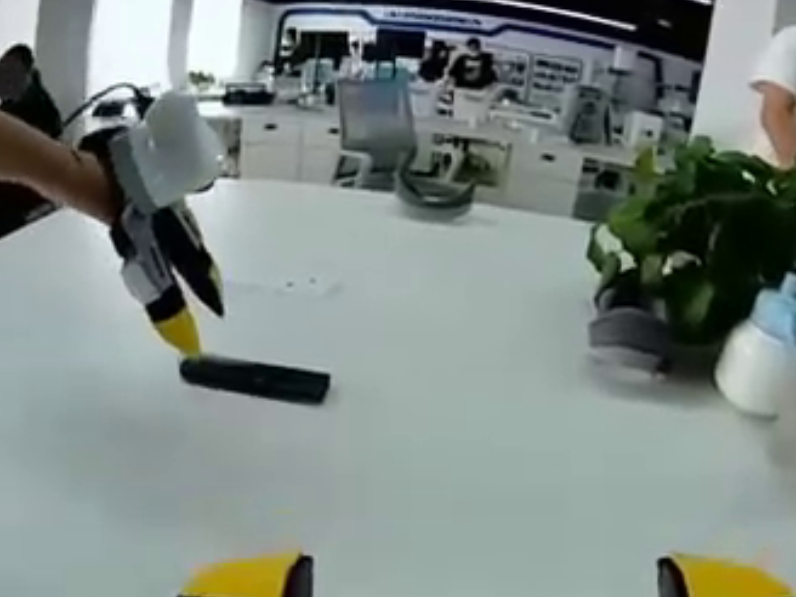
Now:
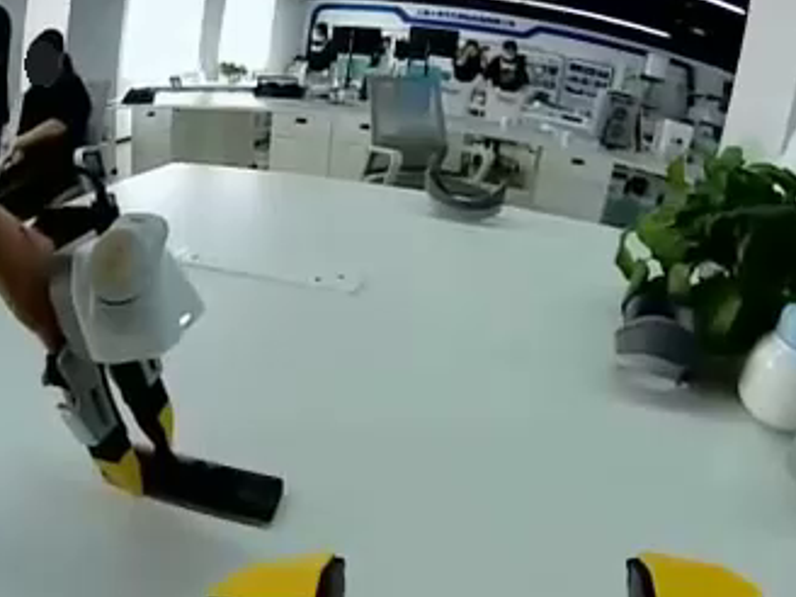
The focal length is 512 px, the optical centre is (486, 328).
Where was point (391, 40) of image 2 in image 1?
[359, 43]
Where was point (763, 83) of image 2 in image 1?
[730, 72]
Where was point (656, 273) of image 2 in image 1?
[628, 265]
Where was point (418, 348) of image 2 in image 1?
[393, 350]
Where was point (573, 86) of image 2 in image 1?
[541, 82]
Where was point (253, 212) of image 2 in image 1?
[225, 220]
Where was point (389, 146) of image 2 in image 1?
[358, 149]
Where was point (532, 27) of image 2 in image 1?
[499, 25]
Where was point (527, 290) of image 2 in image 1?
[500, 287]
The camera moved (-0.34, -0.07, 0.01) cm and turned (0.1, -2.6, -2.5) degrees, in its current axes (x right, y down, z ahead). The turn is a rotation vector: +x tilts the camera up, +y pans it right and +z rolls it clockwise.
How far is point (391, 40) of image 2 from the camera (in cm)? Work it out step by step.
Same point in image 1: (359, 43)
Lens distortion: too large to triangulate
Estimated depth ≈ 481.6 cm
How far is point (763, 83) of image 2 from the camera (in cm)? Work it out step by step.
Same point in image 1: (730, 72)
Lens distortion: too large to triangulate
Estimated depth ≈ 253.2 cm
